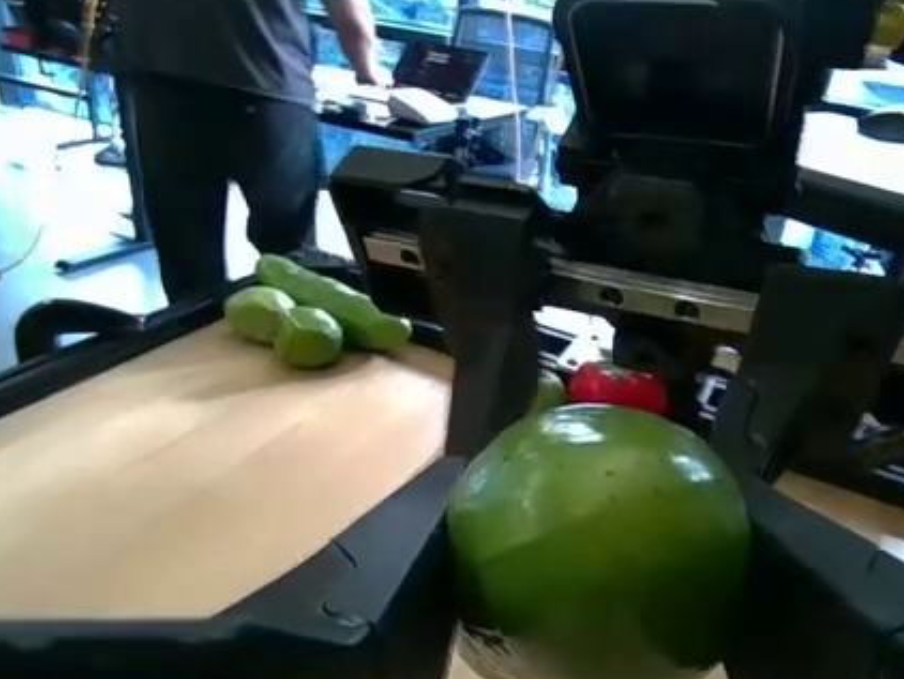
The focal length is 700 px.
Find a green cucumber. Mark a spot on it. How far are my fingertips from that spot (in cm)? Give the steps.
Where the fingertips would meet: at (573, 498), depth ≈ 11.0 cm
Green cucumber: at (339, 296), depth ≈ 57.6 cm
Ahead = object depth - fingertip depth = 57.6 - 11.0 = 46.6 cm
Right of the fingertips ≈ -15.1 cm
Down from the fingertips ≈ -8.6 cm
Distance = sqrt(ahead^2 + right^2 + down^2) = sqrt(46.6^2 + (-15.1)^2 + (-8.6)^2) = 49.7 cm
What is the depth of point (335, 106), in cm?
211.7
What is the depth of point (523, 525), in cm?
8.1
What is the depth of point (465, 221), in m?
0.170
